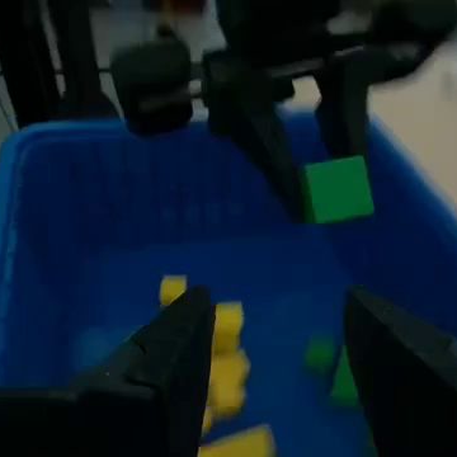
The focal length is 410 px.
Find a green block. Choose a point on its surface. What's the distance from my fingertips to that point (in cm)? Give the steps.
Where the fingertips would meet: pixel (274, 300), depth ≈ 10.9 cm
Green block: pixel (337, 182), depth ≈ 22.0 cm
Ahead = object depth − fingertip depth = 22.0 − 10.9 = 11.1 cm
Right of the fingertips ≈ 4.5 cm
Down from the fingertips ≈ -4.4 cm
Straight-line distance = √(ahead² + right² + down²) = √(11.1² + 4.5² + (-4.4)²) = 12.8 cm
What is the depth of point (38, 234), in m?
0.426
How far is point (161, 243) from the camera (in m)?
0.604
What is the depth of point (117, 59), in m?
0.214
